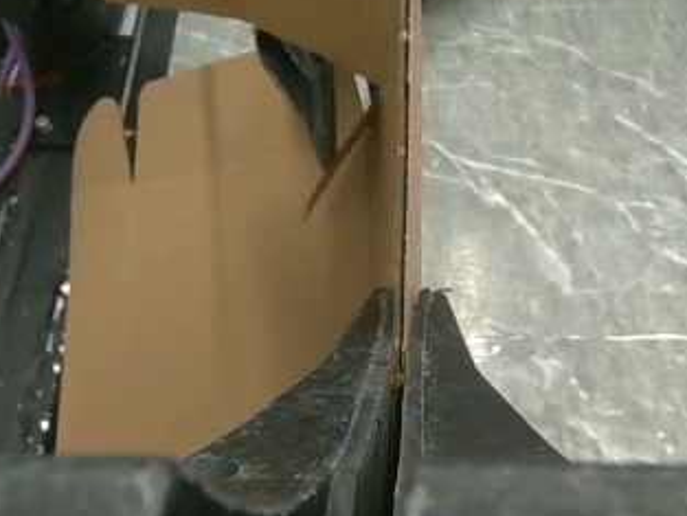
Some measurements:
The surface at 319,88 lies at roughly 35 centimeters from the camera.
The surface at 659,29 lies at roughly 72 centimeters from the camera.
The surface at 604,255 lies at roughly 62 centimeters from the camera.
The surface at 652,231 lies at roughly 63 centimeters from the camera.
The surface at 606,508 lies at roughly 3 centimeters from the camera.
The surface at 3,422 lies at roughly 58 centimeters from the camera.
